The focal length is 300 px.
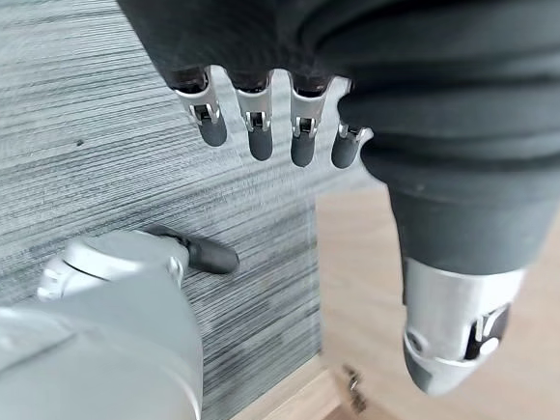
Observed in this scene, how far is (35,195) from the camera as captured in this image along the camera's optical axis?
47.6cm

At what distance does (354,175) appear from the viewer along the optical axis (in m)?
0.803

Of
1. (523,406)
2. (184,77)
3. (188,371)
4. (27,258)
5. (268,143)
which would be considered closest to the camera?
(184,77)

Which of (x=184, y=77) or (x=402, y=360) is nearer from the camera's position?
(x=184, y=77)

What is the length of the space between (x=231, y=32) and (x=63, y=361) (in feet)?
0.716

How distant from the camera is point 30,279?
468 mm

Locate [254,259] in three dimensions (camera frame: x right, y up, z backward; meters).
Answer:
(-0.056, -0.108, -0.654)

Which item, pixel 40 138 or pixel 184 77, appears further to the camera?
pixel 40 138

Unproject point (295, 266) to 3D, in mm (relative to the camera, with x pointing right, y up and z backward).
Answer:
(39, -133, -706)

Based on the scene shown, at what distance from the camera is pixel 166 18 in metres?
0.073

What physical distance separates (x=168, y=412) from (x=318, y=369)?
1.881 feet

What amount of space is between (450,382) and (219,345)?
60.7 centimetres

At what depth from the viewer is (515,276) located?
0.062 meters

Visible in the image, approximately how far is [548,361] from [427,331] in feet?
1.301

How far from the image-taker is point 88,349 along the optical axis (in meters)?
0.200

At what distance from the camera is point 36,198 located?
477 millimetres

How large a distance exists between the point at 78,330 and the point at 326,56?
0.799 feet

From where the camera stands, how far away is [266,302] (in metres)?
0.665

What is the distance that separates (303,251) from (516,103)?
0.681 meters

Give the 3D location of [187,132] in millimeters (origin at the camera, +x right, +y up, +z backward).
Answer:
(-177, 148, -595)

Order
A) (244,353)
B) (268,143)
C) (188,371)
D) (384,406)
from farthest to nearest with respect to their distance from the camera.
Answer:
(244,353) > (384,406) > (188,371) > (268,143)

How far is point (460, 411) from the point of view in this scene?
16.41 inches

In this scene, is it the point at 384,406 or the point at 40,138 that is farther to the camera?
the point at 384,406
